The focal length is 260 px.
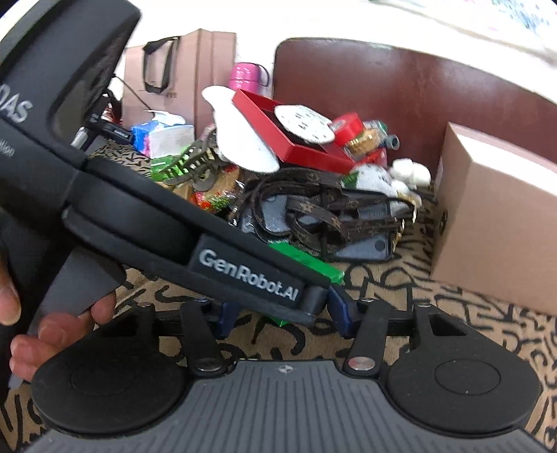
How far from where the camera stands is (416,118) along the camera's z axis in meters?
0.38

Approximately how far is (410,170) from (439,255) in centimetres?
9.4

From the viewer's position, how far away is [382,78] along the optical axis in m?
0.38

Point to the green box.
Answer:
(306, 261)

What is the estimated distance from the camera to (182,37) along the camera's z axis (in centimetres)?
43.0

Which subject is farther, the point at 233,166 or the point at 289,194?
the point at 233,166

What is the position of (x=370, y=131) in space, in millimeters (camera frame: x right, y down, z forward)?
(105, -116, 296)

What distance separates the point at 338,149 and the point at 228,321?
0.800 ft

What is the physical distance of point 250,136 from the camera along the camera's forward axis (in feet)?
0.79

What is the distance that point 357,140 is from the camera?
11.72 inches

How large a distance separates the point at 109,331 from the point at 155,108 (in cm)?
63.5

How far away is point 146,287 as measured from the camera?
0.595ft

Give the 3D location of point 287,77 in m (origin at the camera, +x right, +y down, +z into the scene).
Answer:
(0.004, -0.296, 0.463)

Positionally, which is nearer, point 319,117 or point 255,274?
point 255,274

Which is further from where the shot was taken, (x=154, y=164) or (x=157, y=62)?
(x=157, y=62)

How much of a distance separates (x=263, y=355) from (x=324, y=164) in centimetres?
18.6

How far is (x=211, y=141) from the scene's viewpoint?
26.8 cm

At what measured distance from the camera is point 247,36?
46.5cm
